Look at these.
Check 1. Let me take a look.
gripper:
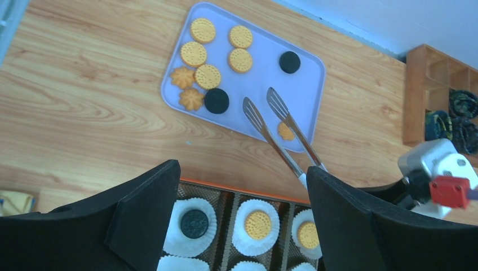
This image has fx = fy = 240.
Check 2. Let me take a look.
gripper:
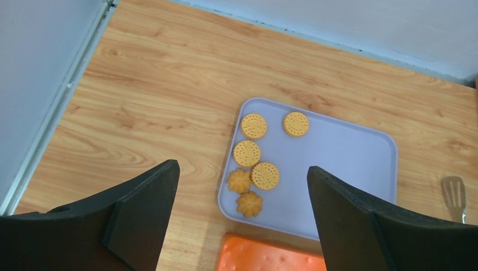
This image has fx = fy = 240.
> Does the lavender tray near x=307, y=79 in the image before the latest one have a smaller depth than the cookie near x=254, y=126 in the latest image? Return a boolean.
False
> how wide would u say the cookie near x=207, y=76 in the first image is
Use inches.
1.8
